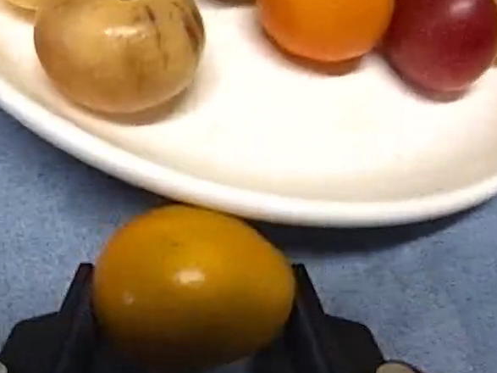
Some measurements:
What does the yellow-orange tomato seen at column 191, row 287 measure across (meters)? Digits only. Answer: 0.041
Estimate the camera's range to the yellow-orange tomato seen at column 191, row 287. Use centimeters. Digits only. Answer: 9.3
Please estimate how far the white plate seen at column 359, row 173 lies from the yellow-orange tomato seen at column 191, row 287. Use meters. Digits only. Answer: 0.074
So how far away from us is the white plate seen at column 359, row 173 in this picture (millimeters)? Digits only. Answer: 145
